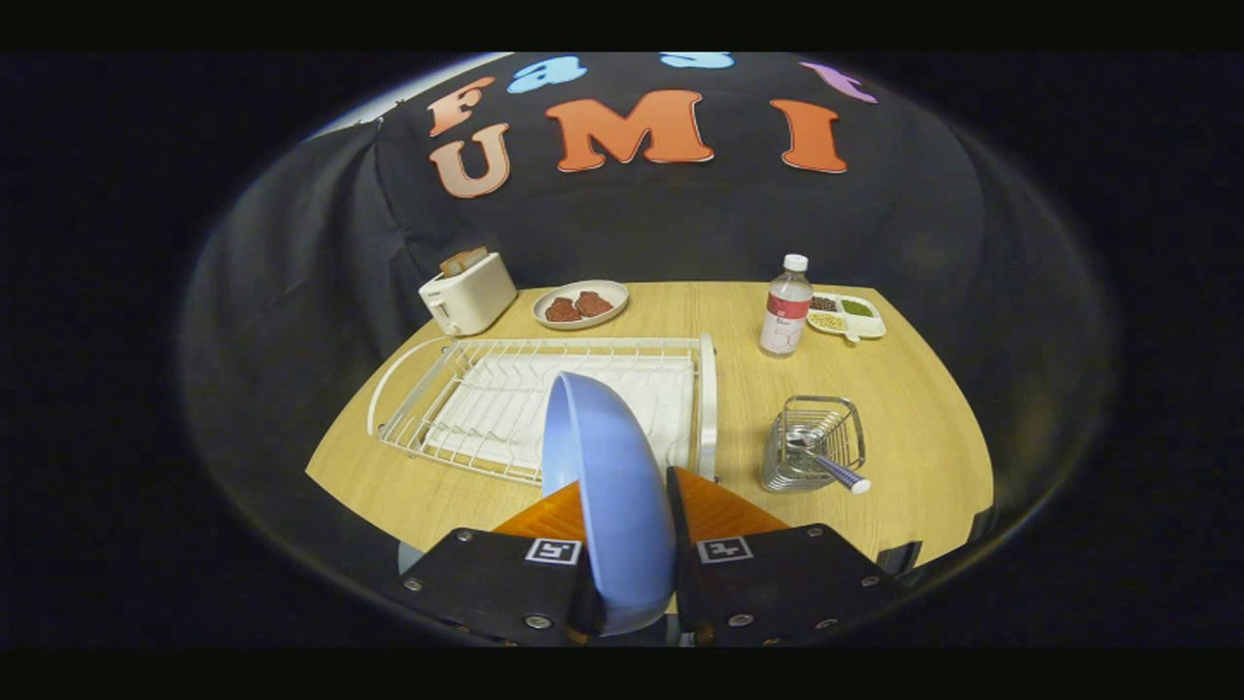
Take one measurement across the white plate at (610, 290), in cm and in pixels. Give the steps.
True size ≈ 19.9 cm
Edge pixels: (534, 316), (628, 293)
Size in pixels = √((628 − 534)² + (316 − 293)²) = 97 px
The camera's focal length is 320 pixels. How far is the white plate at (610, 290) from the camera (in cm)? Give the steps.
Distance from the camera = focal length × true size ÷ size in pixels = 320 × 19.9 ÷ 97 = 65.6 cm
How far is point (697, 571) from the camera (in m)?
0.06
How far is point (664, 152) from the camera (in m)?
0.50
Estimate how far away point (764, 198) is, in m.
0.54
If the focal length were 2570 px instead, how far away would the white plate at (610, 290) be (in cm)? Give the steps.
Distance from the camera = focal length × true size ÷ size in pixels = 2570 × 19.9 ÷ 97 = 527.2 cm
